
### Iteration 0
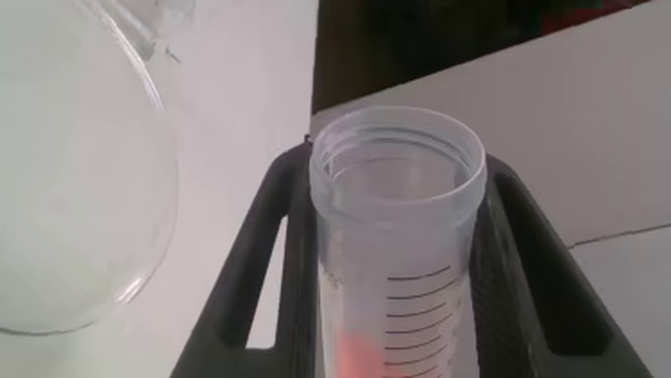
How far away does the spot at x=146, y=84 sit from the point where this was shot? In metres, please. approximately 0.139 meters
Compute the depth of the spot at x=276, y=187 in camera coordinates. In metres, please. approximately 0.118 meters
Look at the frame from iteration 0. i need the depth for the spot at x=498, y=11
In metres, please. approximately 2.796 meters

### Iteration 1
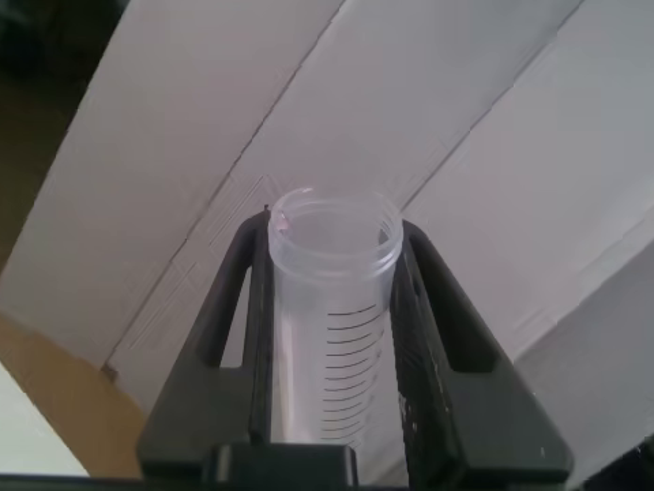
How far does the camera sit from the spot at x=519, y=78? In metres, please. approximately 0.789 meters
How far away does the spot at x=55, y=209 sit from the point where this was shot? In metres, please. approximately 1.164 meters
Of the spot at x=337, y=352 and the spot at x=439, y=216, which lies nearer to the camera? the spot at x=337, y=352
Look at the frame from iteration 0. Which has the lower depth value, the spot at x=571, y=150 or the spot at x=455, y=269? the spot at x=455, y=269
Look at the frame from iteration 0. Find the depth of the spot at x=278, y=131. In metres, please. approximately 0.416 meters

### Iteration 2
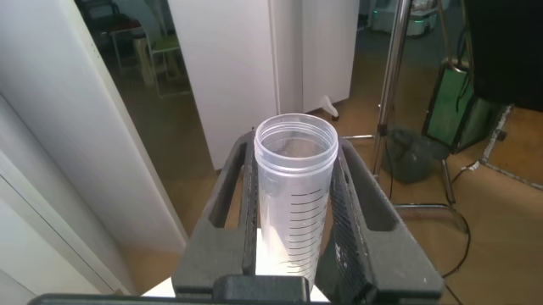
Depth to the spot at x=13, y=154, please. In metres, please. approximately 0.615 meters
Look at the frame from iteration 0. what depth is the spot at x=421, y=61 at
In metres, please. approximately 2.996 meters

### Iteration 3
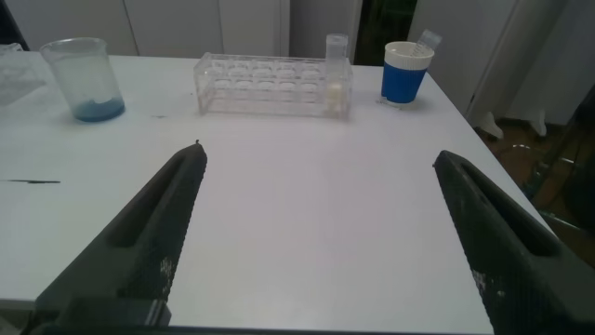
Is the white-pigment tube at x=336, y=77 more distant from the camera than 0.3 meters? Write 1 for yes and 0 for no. 1
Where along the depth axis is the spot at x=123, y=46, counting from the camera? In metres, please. approximately 1.350 meters

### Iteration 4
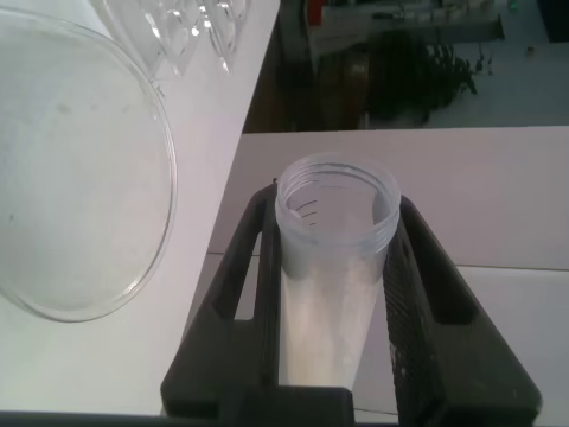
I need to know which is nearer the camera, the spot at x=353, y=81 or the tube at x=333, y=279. the tube at x=333, y=279
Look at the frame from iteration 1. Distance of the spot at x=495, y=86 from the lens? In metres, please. approximately 0.881 meters
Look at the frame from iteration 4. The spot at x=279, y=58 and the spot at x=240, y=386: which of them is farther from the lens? the spot at x=279, y=58
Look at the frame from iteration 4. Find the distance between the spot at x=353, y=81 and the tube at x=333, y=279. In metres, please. approximately 3.385 meters
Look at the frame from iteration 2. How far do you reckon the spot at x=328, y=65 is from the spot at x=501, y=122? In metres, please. approximately 0.970 meters
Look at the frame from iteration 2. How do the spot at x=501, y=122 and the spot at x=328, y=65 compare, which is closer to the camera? the spot at x=501, y=122
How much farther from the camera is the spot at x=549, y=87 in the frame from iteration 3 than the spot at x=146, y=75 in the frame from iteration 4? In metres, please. 1.376 meters
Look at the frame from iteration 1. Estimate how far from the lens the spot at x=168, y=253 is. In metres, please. approximately 1.199 meters
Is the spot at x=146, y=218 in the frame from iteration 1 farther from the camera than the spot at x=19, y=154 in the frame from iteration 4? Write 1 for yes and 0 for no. 1
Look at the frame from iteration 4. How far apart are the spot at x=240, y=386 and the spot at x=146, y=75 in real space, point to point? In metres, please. approximately 0.266 meters
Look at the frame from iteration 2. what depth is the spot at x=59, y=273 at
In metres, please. approximately 0.766 meters
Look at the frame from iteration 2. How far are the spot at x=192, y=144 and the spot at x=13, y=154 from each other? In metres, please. approximately 1.211 meters
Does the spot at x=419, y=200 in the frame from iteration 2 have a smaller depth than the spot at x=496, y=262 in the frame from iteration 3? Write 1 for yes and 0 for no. 0
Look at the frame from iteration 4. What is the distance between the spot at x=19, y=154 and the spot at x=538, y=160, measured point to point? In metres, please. approximately 1.166 meters
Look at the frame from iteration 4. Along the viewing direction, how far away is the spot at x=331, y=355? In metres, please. approximately 0.136 meters
